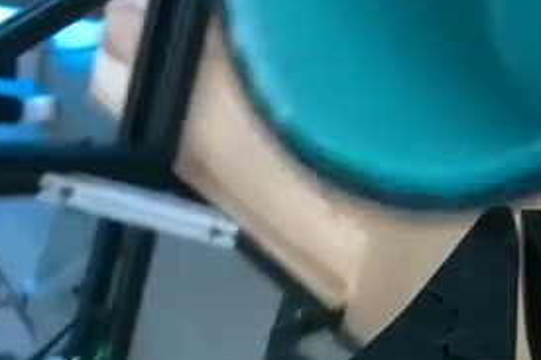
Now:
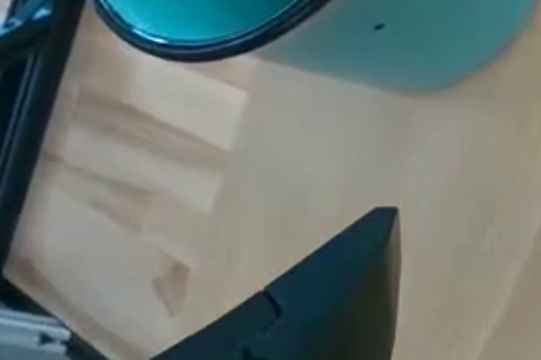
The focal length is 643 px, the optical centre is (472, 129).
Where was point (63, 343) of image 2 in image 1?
[233, 237]
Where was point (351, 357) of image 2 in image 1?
on the gripper
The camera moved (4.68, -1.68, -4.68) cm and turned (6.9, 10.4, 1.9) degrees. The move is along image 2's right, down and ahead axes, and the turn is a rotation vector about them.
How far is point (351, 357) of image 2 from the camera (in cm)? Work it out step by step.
In image 1: it moves with the camera, so can't triangulate
Depth: about 7.2 cm
